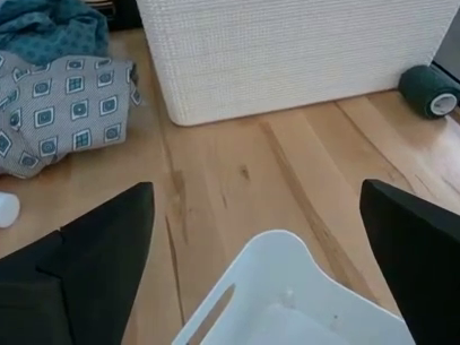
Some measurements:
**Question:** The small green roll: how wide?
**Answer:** 6.7 cm

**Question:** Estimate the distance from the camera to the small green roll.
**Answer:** 41.0 cm

